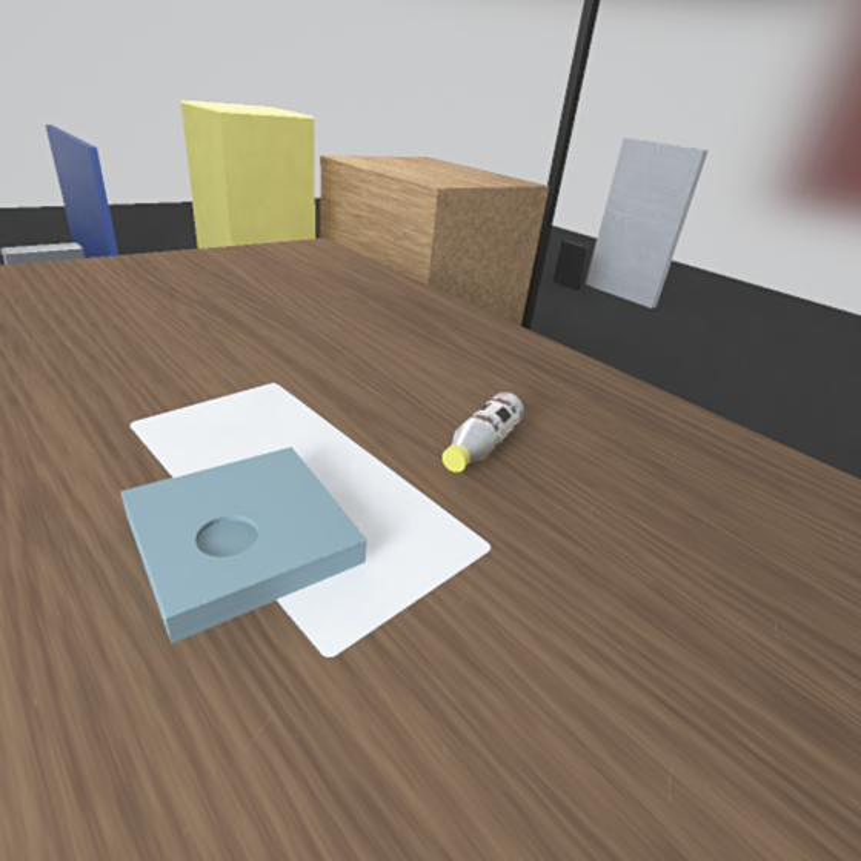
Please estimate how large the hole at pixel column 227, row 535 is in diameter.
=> 0.055 meters
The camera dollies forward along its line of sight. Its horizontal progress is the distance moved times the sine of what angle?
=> 58 deg
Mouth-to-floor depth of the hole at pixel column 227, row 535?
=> 0.006 meters
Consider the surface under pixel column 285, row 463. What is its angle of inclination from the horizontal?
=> 0 deg
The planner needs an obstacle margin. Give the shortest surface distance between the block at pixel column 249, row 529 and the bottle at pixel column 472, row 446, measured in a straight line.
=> 0.153 meters
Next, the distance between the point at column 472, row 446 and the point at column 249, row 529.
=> 0.274 meters
